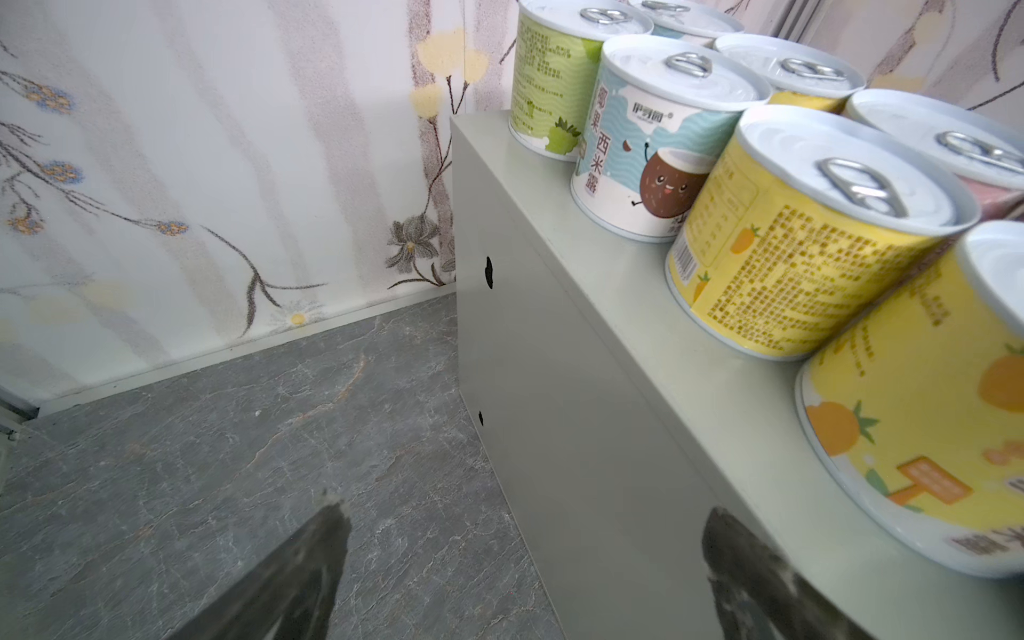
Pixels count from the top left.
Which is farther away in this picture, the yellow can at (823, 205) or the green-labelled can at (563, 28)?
the green-labelled can
